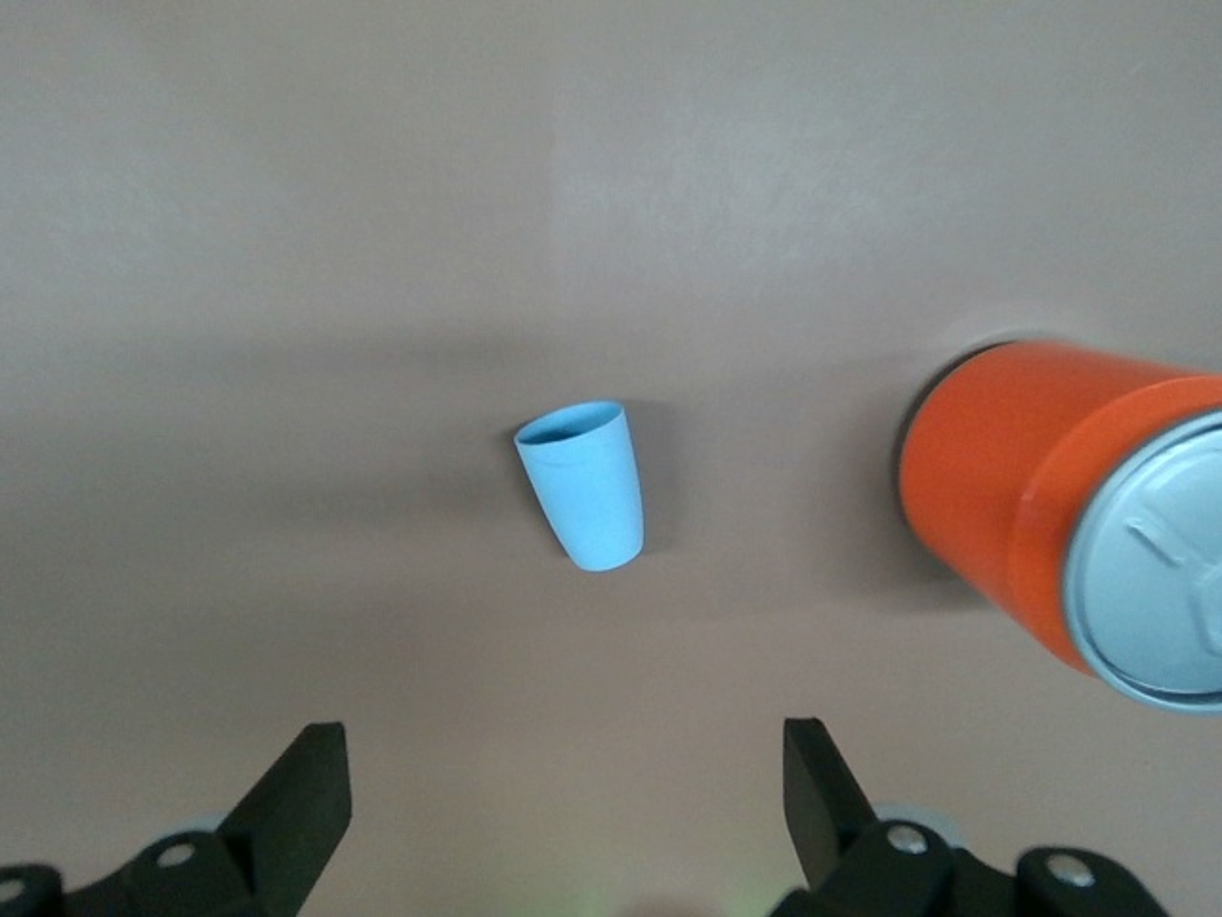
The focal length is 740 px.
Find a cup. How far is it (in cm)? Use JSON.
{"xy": [589, 486], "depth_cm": 49.3}
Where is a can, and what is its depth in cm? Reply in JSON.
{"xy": [1012, 505], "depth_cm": 40.2}
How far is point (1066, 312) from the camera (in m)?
0.52
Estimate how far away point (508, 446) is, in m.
0.55
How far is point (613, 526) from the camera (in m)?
0.51
